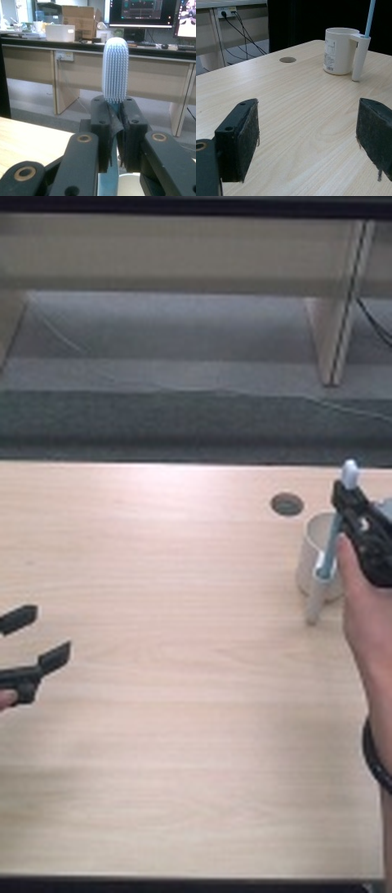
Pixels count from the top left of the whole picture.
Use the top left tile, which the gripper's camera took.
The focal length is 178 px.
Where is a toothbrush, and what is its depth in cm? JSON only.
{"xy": [115, 71], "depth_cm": 8.9}
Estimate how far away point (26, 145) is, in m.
0.416
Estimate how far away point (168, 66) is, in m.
1.347
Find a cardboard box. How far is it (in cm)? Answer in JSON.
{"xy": [79, 18], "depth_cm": 177.3}
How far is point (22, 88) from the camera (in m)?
2.562
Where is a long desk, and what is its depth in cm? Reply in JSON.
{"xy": [95, 66], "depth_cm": 151.9}
